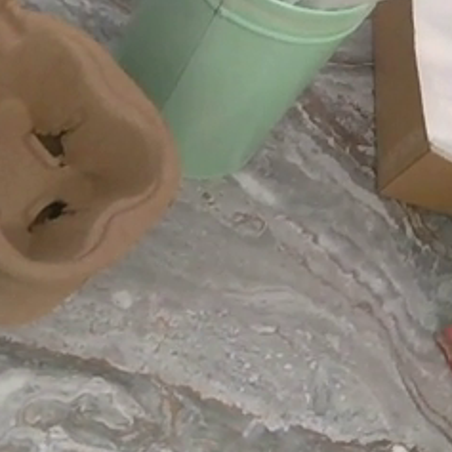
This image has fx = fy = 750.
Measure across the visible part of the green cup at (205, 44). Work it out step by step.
True size ≈ 9.4 cm
Endpoints: (139, 2), (292, 100)
Size in the image = √((292 - 139)² + (100 - 2)²) = 182 px
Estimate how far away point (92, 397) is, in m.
0.37
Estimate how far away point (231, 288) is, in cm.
42.7
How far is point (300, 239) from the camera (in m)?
0.46
